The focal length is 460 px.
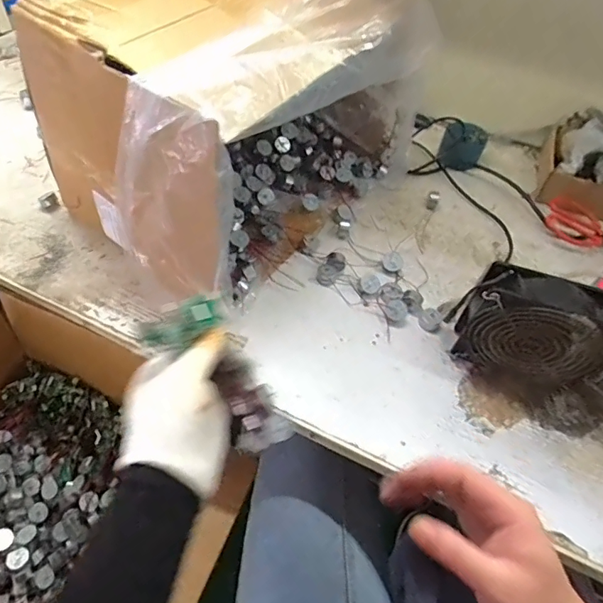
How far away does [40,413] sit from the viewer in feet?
2.081

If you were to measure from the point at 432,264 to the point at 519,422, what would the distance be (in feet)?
0.683

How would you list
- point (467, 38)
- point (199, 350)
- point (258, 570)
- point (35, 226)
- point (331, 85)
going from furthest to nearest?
point (467, 38) → point (35, 226) → point (258, 570) → point (331, 85) → point (199, 350)

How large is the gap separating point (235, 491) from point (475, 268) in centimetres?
40.3

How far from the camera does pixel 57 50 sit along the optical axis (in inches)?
15.27

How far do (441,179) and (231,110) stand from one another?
0.431 meters

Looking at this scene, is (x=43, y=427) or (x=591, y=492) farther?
(x=43, y=427)

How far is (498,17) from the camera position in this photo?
84.4 cm

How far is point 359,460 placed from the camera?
46.3 cm

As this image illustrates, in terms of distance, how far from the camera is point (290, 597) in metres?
0.453

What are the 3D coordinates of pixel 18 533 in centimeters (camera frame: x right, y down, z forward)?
(-35.2, 28.8, 57.1)

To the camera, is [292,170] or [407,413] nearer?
[407,413]

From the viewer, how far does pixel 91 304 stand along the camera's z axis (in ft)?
1.696

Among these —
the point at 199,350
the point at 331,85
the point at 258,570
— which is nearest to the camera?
the point at 199,350

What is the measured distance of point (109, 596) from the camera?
494mm

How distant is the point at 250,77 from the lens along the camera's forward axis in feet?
1.218

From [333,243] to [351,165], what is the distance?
151 millimetres

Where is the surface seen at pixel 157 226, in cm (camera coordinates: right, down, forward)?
(-13.7, -7.1, 42.4)

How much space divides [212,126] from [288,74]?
10.9cm

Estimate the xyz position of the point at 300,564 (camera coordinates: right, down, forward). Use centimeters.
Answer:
(-0.3, 25.2, 47.0)

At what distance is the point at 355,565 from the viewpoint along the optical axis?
19.09 inches

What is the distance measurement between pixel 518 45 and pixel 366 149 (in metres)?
0.415

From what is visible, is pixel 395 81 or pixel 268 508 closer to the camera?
pixel 268 508
